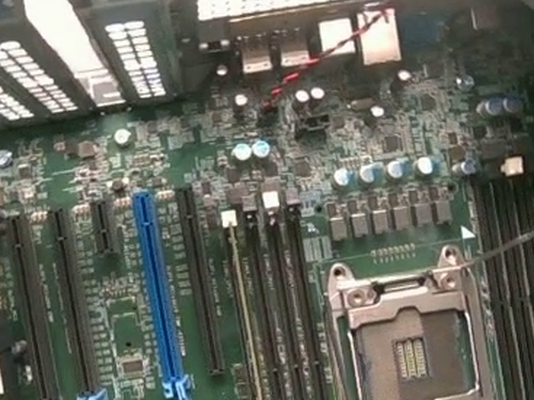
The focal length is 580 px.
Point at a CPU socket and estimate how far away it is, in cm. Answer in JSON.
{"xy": [406, 333], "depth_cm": 28.2}
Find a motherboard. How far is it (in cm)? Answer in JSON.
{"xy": [290, 232], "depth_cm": 28.0}
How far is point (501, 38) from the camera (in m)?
0.286
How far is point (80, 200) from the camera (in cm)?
28.0
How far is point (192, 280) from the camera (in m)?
0.272
